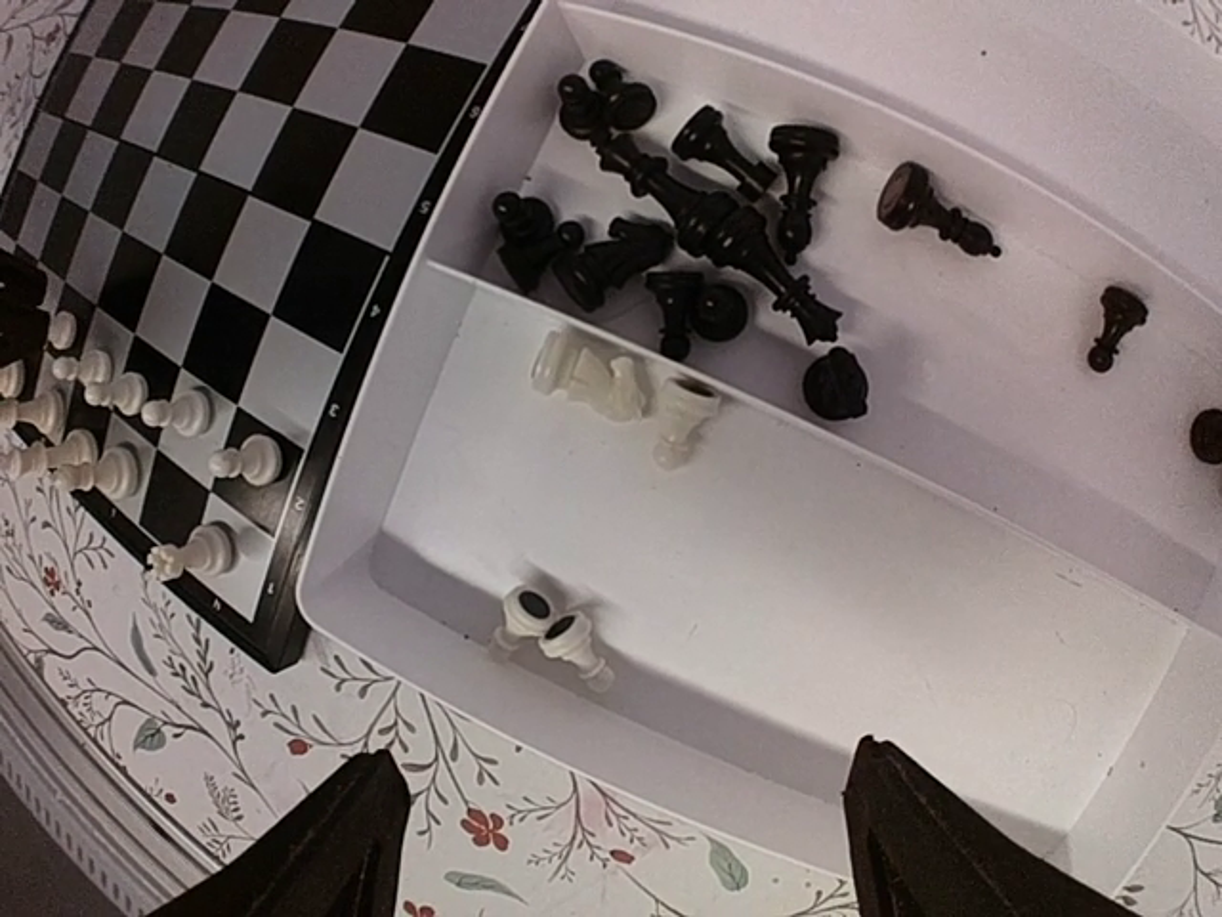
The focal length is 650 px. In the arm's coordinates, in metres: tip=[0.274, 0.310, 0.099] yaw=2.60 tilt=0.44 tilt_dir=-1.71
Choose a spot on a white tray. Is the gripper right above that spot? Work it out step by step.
White tray: at (948, 574)
Where the gripper would land: (676, 627)
Offset right in the image ≈ 0.078 m
Offset up in the image ≈ 0.013 m
Image right, in the arm's axes = (cos(yaw), sin(yaw)) = (cos(2.60), sin(2.60)) = (-0.857, 0.516)
Image up, in the arm's axes = (-sin(yaw), cos(yaw)) = (-0.516, -0.857)
Move = offset right * image right + offset up * image up = 0.078 * (-0.857, 0.516) + 0.013 * (-0.516, -0.857) = (-0.074, 0.029) m
Goal = tip + move = (0.274, 0.310) + (-0.074, 0.029) = (0.200, 0.339) m
Distance to move = sqrt((-0.074)^2 + 0.029^2) = 0.079 m
Lined up (within 0.02 m)? 0.079 >= 0.02, so no
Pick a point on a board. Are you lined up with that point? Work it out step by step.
Board: at (235, 163)
Where the gripper would land: (676, 627)
Offset right in the image ≈ -0.142 m
Offset up in the image ≈ 0.151 m
Image right, in the arm's axes = (cos(yaw), sin(yaw)) = (cos(2.60), sin(2.60)) = (-0.857, 0.516)
Image up, in the arm's axes = (-sin(yaw), cos(yaw)) = (-0.516, -0.857)
Move = offset right * image right + offset up * image up = -0.142 * (-0.857, 0.516) + 0.151 * (-0.516, -0.857) = (0.044, -0.203) m
Goal = tip + move = (0.274, 0.310) + (0.044, -0.203) = (0.318, 0.107) m
Distance to move = sqrt(0.044^2 + (-0.203)^2) = 0.208 m
Lined up (within 0.02 m)? 0.208 >= 0.02, so no
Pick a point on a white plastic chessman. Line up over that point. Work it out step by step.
White plastic chessman: at (575, 371)
Where the gripper would land: (676, 627)
Offset right in the image ≈ -0.024 m
Offset up in the image ≈ 0.072 m
Image right, in the arm's axes = (cos(yaw), sin(yaw)) = (cos(2.60), sin(2.60)) = (-0.857, 0.516)
Image up, in the arm's axes = (-sin(yaw), cos(yaw)) = (-0.516, -0.857)
Move = offset right * image right + offset up * image up = -0.024 * (-0.857, 0.516) + 0.072 * (-0.516, -0.857) = (-0.017, -0.074) m
Goal = tip + move = (0.274, 0.310) + (-0.017, -0.074) = (0.257, 0.236) m
Distance to move = sqrt((-0.017)^2 + (-0.074)^2) = 0.076 m
Lined up to begin with (within 0.02 m)? 0.076 >= 0.02, so no
